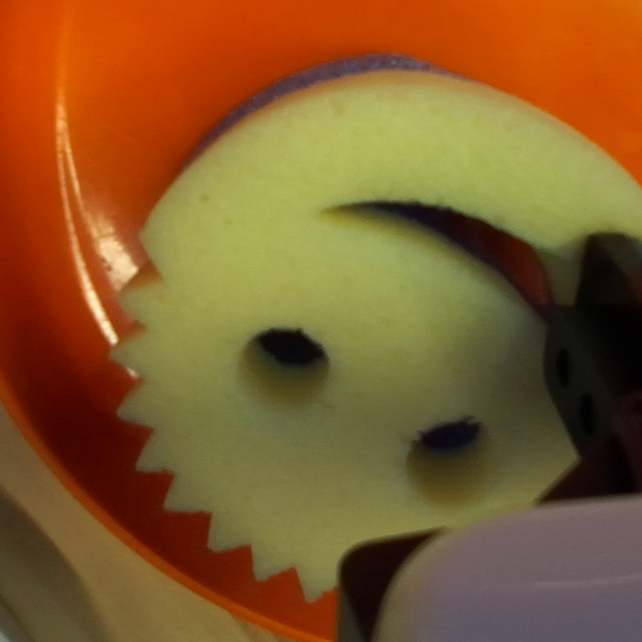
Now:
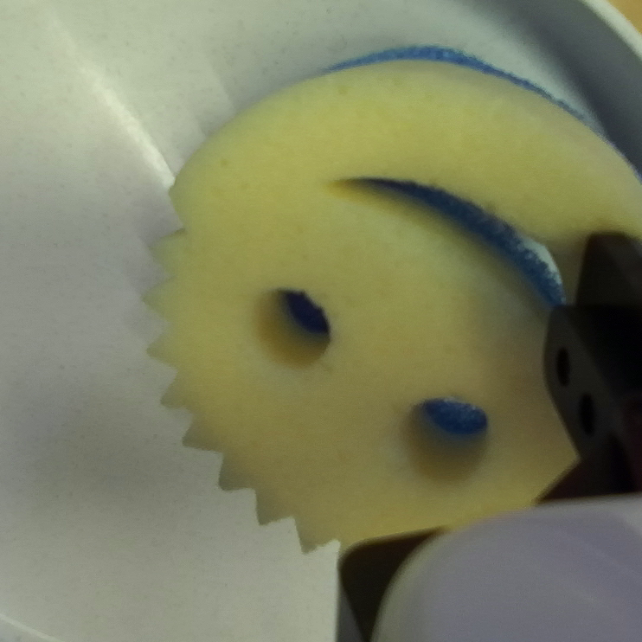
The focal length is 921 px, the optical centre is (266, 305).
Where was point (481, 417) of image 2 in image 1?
moved
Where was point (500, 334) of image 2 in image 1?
moved
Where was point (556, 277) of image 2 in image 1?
moved
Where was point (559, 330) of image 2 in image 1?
on the gripper
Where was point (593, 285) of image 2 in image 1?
on the gripper
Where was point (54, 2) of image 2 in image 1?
out of view
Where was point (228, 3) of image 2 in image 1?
out of view
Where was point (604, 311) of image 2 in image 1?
on the gripper
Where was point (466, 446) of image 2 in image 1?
moved
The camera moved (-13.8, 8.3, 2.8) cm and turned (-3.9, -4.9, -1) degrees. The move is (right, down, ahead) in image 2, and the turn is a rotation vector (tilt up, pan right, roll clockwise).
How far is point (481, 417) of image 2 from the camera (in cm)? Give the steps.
In image 1: it moved, so can't triangulate
Depth ≈ 17.5 cm
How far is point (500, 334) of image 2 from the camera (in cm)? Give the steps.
In image 1: it moved, so can't triangulate
Depth ≈ 16.0 cm
